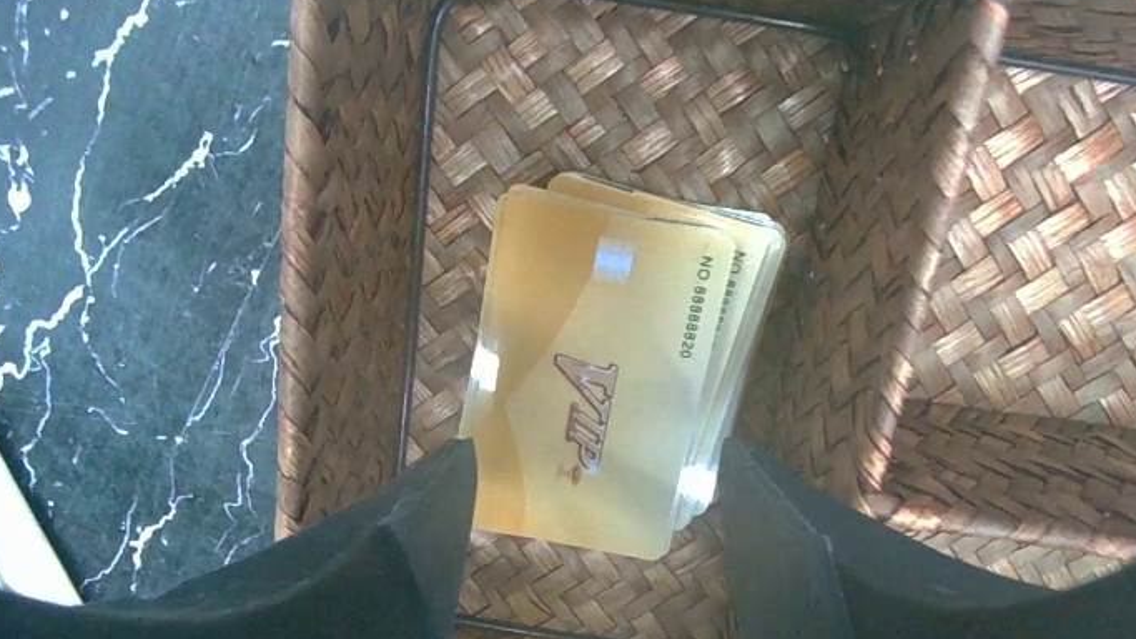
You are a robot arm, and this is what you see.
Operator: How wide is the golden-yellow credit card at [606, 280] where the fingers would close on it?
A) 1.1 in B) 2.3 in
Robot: B
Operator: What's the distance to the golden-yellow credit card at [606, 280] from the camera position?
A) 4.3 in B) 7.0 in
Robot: B
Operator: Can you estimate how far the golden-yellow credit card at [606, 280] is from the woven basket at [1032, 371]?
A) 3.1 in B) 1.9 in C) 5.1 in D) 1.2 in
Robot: C
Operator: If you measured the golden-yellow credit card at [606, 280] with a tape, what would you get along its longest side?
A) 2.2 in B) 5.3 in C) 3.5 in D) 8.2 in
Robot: C
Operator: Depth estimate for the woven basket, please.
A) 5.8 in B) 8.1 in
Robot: B
